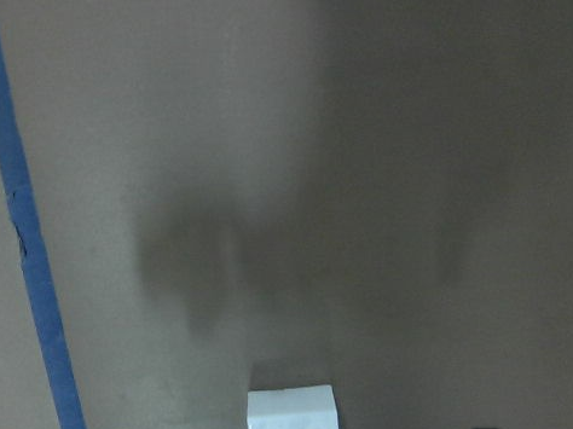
Input: From this vantage point, how far off is the surface at 1,407 (cm)?
Output: 21.1
Input: Tell me how far into the scene the surface at 73,418 sits, measured from the camera. Answer in cm.
Output: 21.2
Input: What's the distance from my viewpoint to the surface at 119,302 (cm)?
Output: 20.5
Input: The surface at 168,237 — depth (cm)?
Output: 20.2
Input: From the camera, how far is the surface at 441,106 (cm)?
Output: 19.7
Input: Find the depth of the surface at 434,161. Answer in cm.
Output: 20.0
